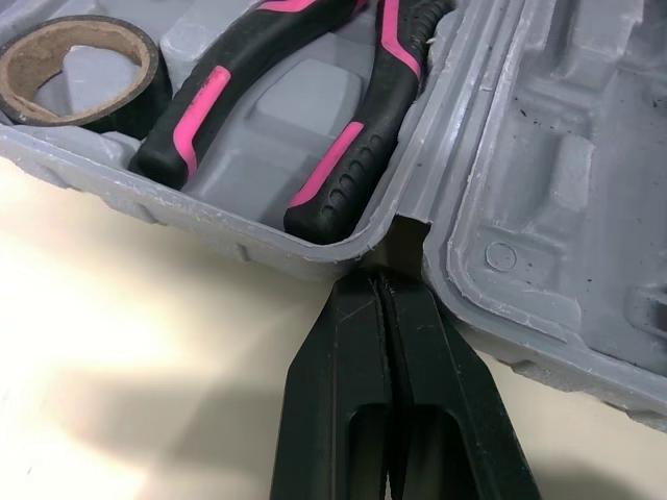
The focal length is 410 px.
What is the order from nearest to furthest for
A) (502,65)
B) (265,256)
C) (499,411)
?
(499,411) → (265,256) → (502,65)

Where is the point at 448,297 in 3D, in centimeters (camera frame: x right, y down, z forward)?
(2.1, 0.9, 7.6)

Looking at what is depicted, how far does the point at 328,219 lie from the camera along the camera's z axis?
8.7cm

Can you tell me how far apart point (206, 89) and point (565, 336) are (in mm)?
96

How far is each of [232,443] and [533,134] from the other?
117 millimetres

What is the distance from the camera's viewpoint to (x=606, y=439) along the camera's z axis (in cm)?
9.3

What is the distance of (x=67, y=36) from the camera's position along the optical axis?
4.43 inches

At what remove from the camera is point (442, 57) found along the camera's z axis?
0.112 m

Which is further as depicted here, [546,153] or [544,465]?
[546,153]

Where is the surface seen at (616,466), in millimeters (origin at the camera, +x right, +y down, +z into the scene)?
(63, 48, 91)

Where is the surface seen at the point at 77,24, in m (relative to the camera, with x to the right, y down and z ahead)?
(-0.070, -0.062, 0.112)

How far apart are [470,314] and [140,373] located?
0.077 meters

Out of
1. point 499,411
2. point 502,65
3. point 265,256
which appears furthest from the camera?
point 502,65

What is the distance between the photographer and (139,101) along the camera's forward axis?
0.337ft

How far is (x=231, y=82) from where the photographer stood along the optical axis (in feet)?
0.348

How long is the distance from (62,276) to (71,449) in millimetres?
42

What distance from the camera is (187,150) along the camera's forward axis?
0.094 metres

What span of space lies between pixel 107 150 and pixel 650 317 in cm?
13.3

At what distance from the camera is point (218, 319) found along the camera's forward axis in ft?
0.342

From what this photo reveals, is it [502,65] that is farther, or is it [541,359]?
[502,65]

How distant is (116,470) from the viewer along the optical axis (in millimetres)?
89

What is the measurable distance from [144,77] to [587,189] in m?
0.117
